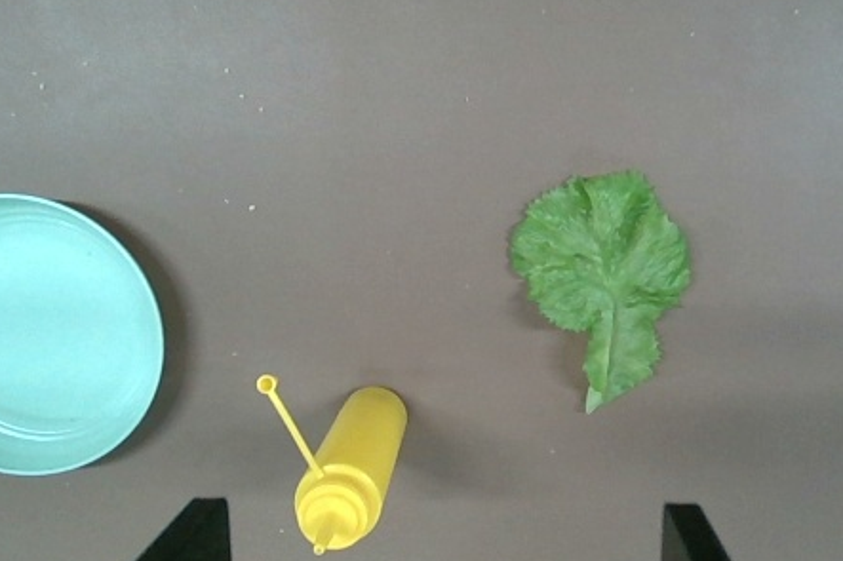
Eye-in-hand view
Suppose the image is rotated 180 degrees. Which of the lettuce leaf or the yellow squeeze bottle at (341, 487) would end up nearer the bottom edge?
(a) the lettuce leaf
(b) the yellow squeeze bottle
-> a
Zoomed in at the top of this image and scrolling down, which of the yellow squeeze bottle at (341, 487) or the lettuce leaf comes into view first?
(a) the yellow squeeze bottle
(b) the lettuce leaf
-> b
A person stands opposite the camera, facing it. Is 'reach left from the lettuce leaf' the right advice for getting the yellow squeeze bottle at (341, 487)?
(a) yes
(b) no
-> b
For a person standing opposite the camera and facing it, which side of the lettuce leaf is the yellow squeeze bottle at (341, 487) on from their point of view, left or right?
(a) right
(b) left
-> a
